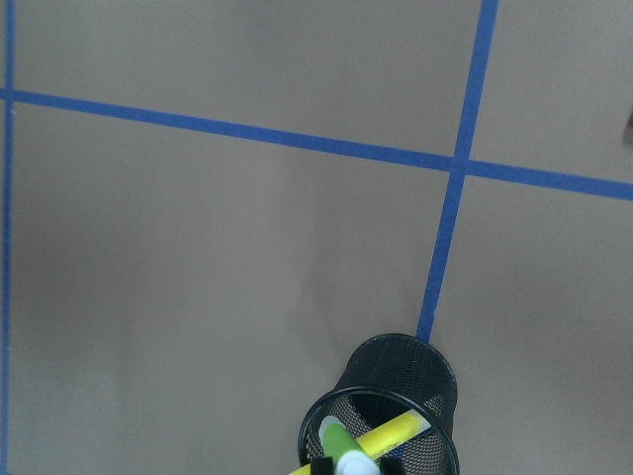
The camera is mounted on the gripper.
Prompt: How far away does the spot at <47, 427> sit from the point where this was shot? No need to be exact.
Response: about 0.55 m

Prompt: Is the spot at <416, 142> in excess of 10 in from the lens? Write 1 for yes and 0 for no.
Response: 1

